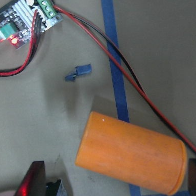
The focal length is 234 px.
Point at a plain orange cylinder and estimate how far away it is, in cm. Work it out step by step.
Pixel: (130, 153)
Edge pixels: (125, 181), (142, 128)
Span in pixels = sqrt((142 - 125)^2 + (181 - 128)^2) = 56 px
True span ≈ 4.4 cm
Distance from the camera = focal length * true span / span in pixels = 234 * 4.4 / 56 = 18.4 cm
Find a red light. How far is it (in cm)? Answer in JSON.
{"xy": [14, 40], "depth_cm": 20.6}
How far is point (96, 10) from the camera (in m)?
0.20
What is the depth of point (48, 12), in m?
0.19
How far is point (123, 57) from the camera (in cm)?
20.9
